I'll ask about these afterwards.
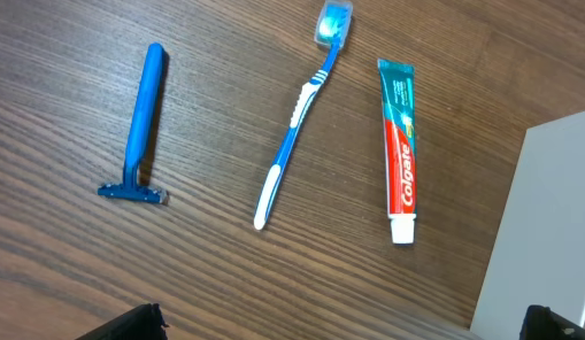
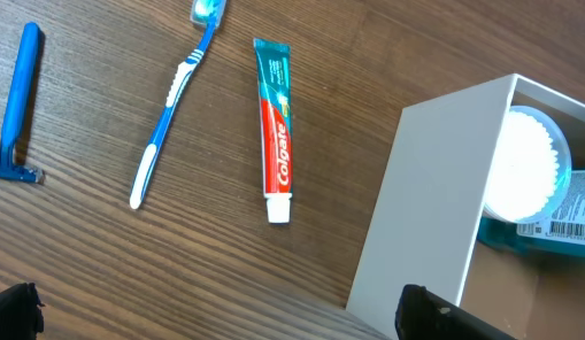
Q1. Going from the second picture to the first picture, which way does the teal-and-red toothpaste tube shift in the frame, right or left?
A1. Right

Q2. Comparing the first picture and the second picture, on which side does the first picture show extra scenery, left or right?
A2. Left

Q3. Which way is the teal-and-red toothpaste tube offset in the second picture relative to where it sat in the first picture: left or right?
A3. Left

